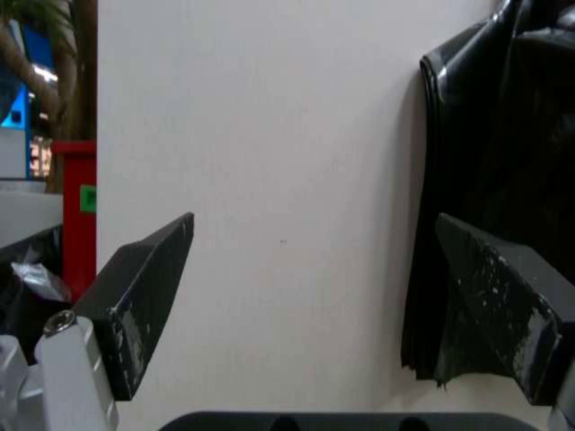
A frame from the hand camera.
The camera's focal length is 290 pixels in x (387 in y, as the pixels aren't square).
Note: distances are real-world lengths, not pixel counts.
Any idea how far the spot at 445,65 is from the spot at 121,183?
The distance is about 439 mm.
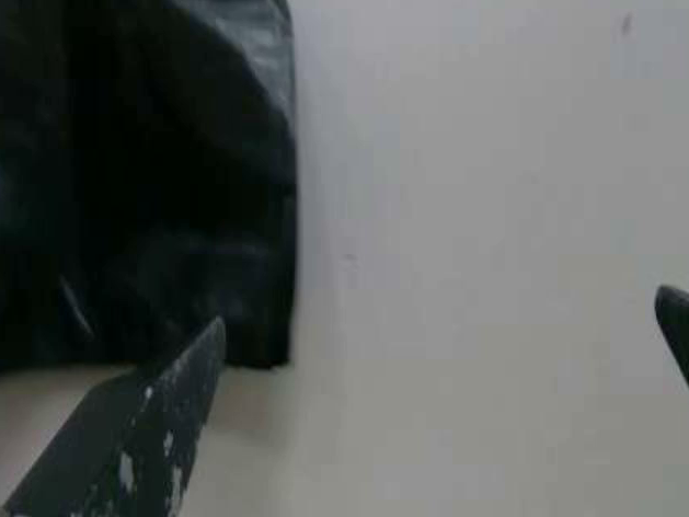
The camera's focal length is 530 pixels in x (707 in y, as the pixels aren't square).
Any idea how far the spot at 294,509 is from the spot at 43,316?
The distance is about 238 mm.
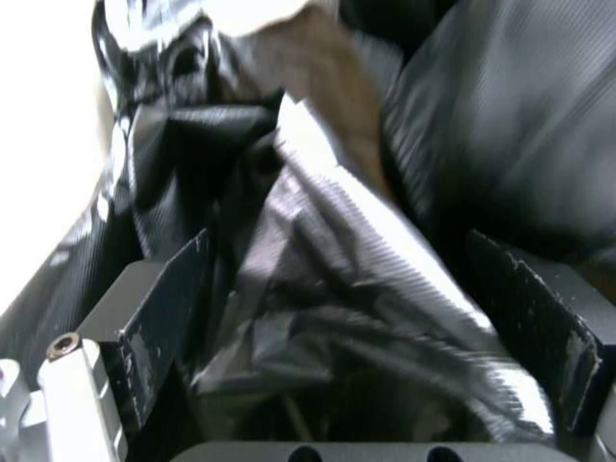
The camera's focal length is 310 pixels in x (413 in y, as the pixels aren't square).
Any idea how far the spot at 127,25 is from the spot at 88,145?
The distance is about 55 mm.
